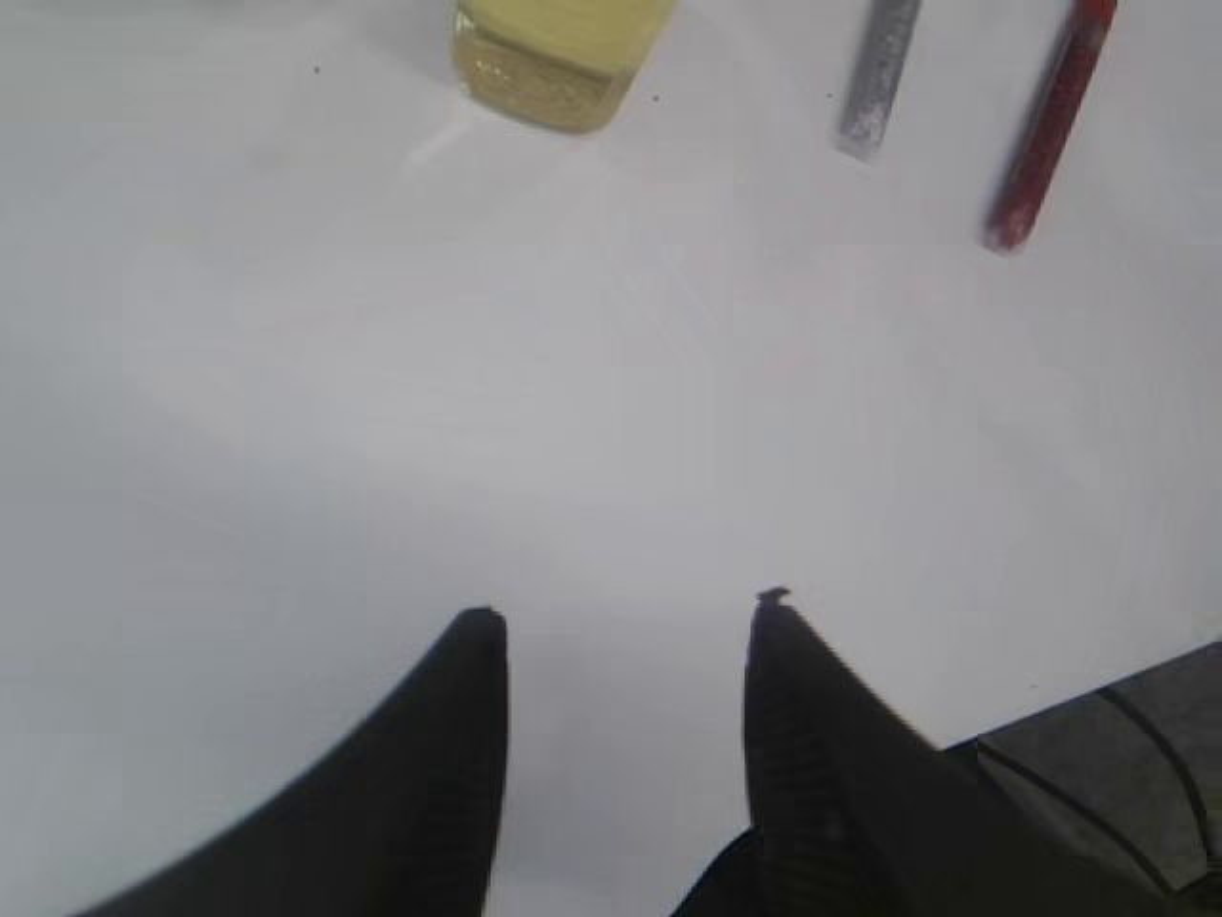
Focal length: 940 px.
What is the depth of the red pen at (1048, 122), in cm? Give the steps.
Physical span: about 1.7 cm
Edge pixels: (1028, 114), (1070, 131)
Apparent span = sqrt((1070 - 1028)^2 + (131 - 114)^2) = 45 px
Depth = focal length * physical span / apparent span = 940 * 1.7 / 45 = 35.5 cm
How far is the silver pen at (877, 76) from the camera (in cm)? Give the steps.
Physical span: about 1.7 cm
Edge pixels: (854, 69), (898, 82)
Apparent span = sqrt((898 - 854)^2 + (82 - 69)^2) = 46 px
Depth = focal length * physical span / apparent span = 940 * 1.7 / 46 = 34.7 cm
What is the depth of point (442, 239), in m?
0.316
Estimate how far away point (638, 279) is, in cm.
32.9
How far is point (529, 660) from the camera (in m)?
0.313
